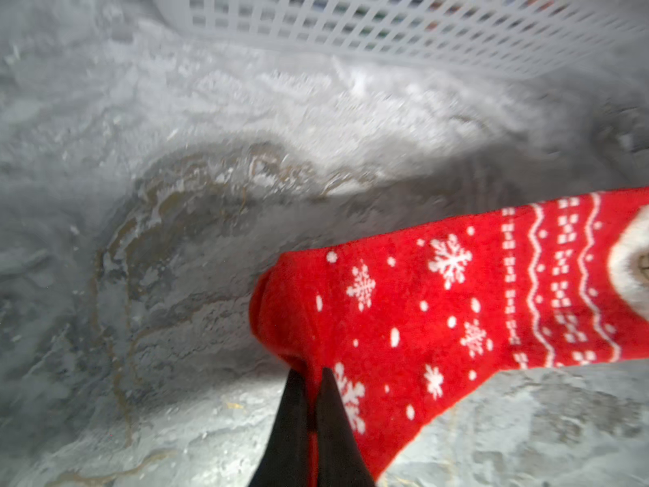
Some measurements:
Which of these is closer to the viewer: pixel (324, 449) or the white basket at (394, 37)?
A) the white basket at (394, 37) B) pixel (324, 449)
B
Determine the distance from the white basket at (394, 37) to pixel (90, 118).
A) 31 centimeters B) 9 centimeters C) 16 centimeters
C
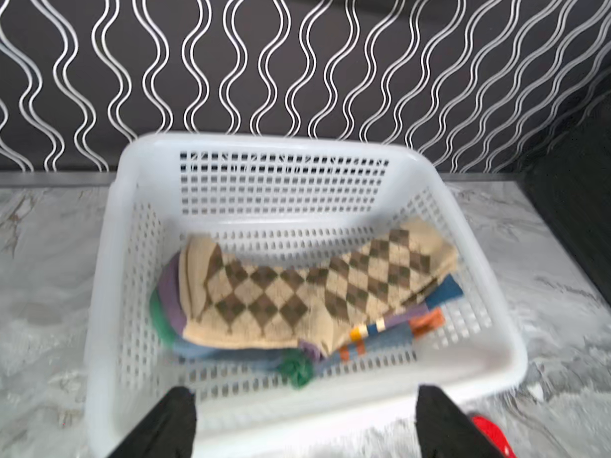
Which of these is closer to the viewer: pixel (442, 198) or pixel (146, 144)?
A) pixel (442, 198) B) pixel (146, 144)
B
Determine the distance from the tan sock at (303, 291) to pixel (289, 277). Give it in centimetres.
2 centimeters.
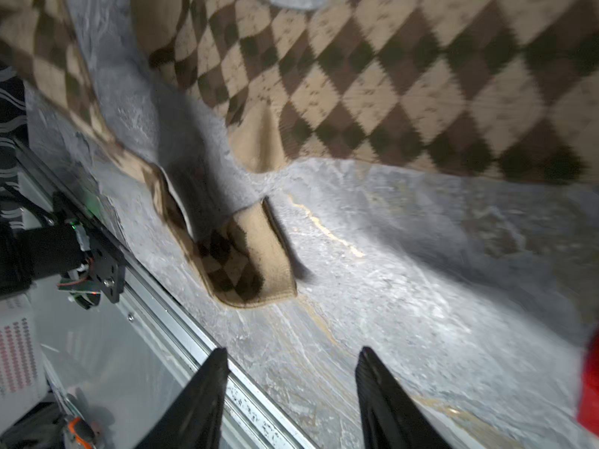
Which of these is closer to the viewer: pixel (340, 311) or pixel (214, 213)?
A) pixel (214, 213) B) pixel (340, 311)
B
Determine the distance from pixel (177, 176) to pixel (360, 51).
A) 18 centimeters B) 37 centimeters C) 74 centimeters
A
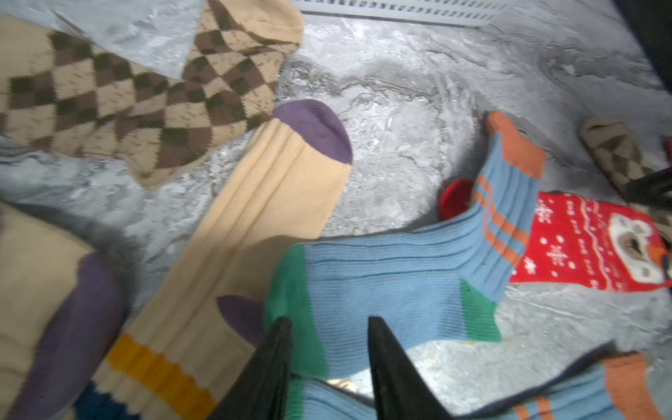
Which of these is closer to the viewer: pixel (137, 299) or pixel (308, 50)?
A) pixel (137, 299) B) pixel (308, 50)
A
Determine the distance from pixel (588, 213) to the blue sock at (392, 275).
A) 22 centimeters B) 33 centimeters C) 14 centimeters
A
